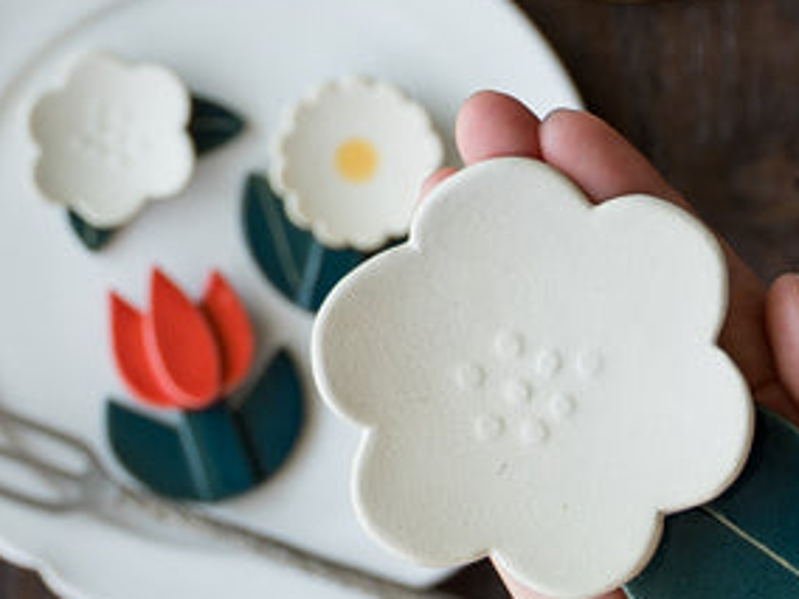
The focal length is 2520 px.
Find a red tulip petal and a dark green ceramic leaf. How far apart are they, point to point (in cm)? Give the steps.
Red tulip petal: at (181, 347), depth ≈ 61.8 cm
Dark green ceramic leaf: at (758, 552), depth ≈ 51.8 cm
Gap across the image ≈ 13.9 cm
Depth gap = 61.8 − 51.8 = 10.0 cm
Total distance = √(gap across the image² + depth gap²) = √(13.9² + 10.0²) = 17.1 cm
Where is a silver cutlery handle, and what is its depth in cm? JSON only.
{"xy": [336, 572], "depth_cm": 61.5}
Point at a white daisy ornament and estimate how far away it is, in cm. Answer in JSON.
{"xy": [533, 381], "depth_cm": 51.3}
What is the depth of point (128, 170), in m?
0.618
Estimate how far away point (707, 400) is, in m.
0.510
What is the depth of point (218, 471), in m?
0.621
